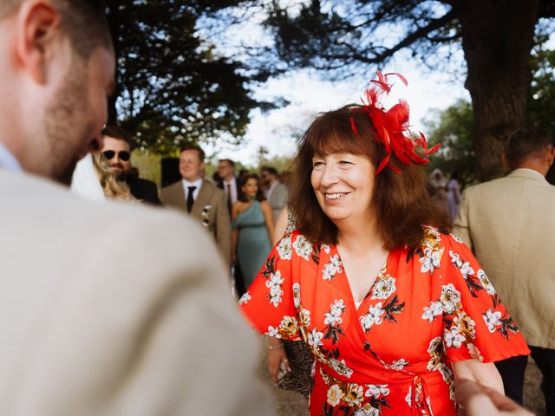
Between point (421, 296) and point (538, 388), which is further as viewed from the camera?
point (538, 388)

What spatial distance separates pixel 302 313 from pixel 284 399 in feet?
7.86

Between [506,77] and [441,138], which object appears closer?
[506,77]

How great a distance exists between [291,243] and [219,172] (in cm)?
590

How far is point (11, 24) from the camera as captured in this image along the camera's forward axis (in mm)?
521

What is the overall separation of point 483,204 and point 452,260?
1535 millimetres

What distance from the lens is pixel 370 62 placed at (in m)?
6.29

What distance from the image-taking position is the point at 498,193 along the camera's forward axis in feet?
10.1

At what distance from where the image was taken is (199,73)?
10344 millimetres

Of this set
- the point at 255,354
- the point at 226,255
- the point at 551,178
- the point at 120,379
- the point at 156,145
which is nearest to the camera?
the point at 120,379

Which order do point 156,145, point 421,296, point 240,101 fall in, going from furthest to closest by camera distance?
point 156,145, point 240,101, point 421,296

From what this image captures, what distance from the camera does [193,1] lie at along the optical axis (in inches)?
320

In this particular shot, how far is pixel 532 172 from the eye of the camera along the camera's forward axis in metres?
3.02

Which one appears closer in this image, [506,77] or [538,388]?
[538,388]

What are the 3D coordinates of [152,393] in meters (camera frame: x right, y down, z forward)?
(-0.09, 0.14, 0.36)

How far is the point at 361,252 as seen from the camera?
1990 mm

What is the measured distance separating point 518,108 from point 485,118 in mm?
333

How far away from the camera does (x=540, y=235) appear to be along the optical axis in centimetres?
288

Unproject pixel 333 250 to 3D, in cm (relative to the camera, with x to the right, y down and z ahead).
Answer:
(23, 17, 200)

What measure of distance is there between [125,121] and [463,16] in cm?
808

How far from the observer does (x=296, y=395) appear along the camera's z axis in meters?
4.05

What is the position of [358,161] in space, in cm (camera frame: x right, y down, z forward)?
(33, -19, 201)

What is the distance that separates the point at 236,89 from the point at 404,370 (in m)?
8.89
